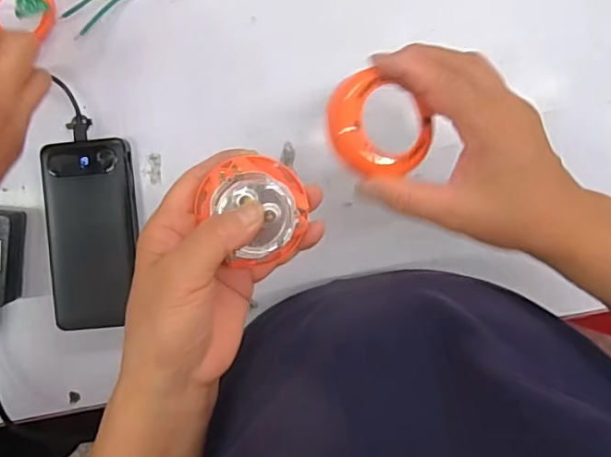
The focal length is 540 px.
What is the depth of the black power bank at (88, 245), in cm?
45.6
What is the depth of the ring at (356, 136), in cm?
32.3
